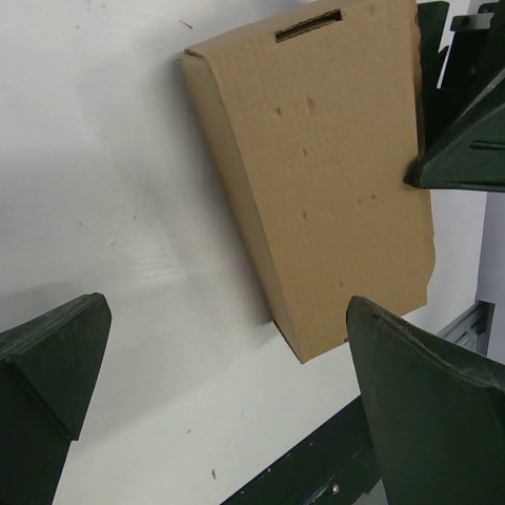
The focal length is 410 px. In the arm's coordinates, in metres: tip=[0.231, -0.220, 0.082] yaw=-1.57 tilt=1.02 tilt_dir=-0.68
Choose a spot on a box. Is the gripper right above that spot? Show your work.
Box: pixel (303, 92)
Where the gripper would land: (119, 268)
Offset right in the image ≈ 0.053 m
Offset up in the image ≈ 0.080 m
Image right, in the arm's axes = (cos(yaw), sin(yaw)) = (cos(-1.57), sin(-1.57)) = (0.001, -1.000)
Image up, in the arm's axes = (-sin(yaw), cos(yaw)) = (1.000, 0.001)
Move = offset right × image right + offset up × image up = 0.053 × (0.001, -1.000) + 0.080 × (1.000, 0.001) = (0.080, -0.053) m
Target = tip + move = (0.231, -0.220) + (0.080, -0.053) = (0.311, -0.273) m
Length of the move = √(0.080² + (-0.053)²) = 0.096 m
Lined up (within 0.02 m)? 0.096 ≥ 0.02, so no
